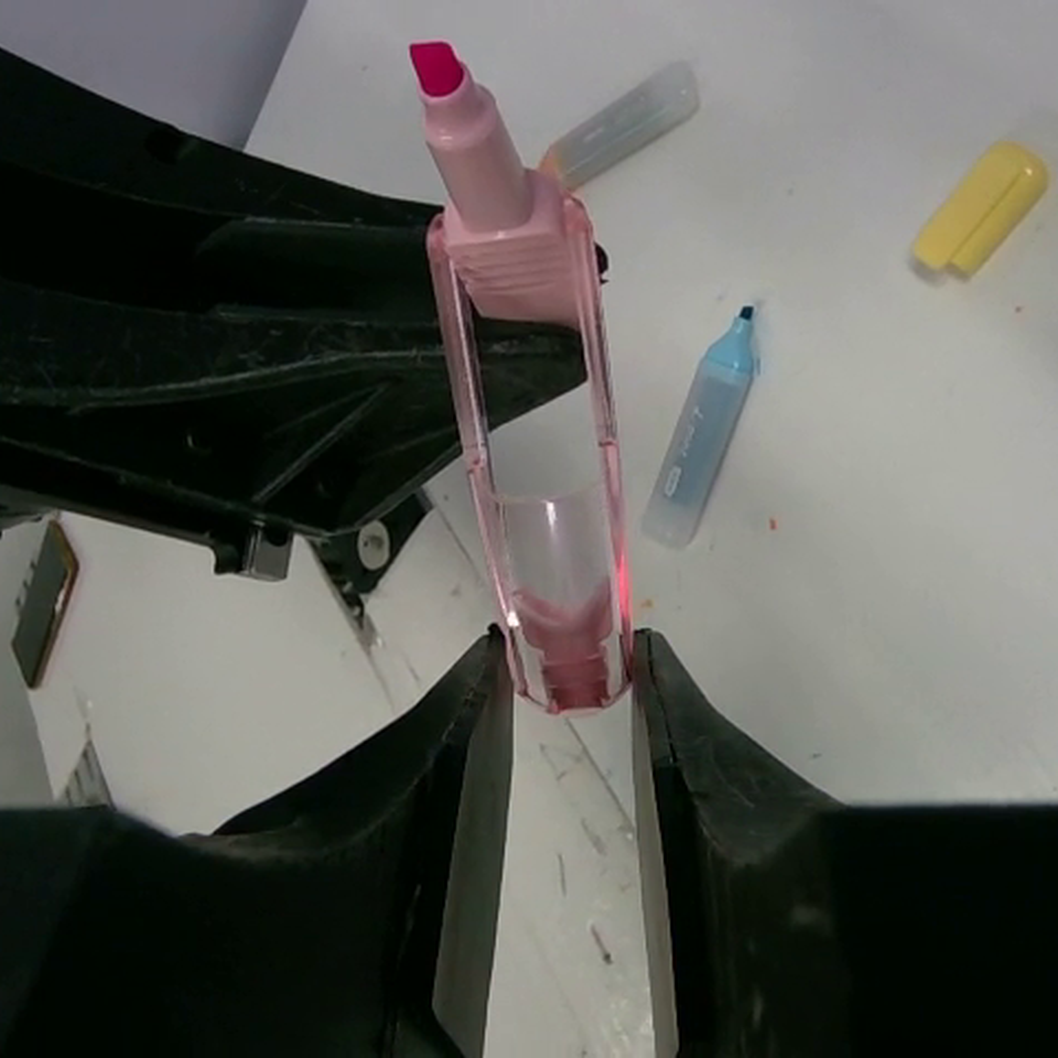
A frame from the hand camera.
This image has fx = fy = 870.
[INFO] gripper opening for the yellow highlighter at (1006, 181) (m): 0.02
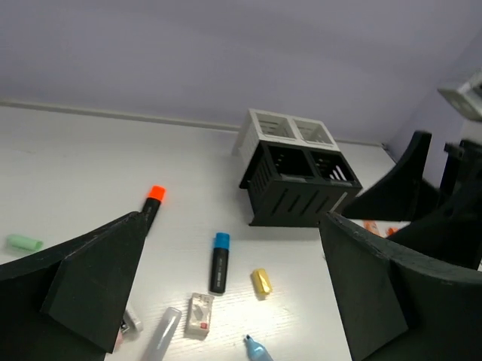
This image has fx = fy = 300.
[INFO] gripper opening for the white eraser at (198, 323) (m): 0.03
